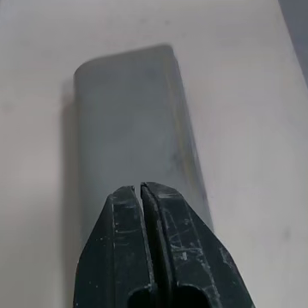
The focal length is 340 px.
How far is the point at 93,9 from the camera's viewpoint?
238 mm

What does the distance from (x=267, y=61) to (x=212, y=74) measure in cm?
3.6

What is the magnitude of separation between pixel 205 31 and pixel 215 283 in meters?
0.20

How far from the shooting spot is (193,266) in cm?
6.4

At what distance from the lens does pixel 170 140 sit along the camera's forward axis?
6.28 inches

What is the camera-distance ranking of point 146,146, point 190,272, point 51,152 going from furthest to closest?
point 51,152, point 146,146, point 190,272

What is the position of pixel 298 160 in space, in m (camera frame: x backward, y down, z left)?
(-0.194, 0.004, -0.078)

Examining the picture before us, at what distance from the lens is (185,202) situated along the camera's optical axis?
8.2 centimetres

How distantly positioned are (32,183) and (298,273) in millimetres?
142

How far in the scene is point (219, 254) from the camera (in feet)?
0.22

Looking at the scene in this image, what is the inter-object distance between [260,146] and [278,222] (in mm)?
43

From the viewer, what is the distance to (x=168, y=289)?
6.2 centimetres

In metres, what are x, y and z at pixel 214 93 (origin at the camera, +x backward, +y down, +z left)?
(-0.210, -0.036, -0.036)

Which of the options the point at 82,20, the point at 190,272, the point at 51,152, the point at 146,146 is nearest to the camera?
the point at 190,272

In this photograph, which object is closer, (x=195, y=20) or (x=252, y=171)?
(x=252, y=171)

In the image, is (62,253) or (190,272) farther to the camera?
(62,253)

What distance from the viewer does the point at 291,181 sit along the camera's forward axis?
18.9 cm

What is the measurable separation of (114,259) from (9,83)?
0.18 m

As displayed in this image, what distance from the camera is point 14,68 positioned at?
21.4 centimetres

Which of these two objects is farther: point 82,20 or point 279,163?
point 82,20

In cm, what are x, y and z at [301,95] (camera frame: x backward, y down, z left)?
(-21.3, -3.5, -8.7)

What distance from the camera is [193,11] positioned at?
9.41 inches
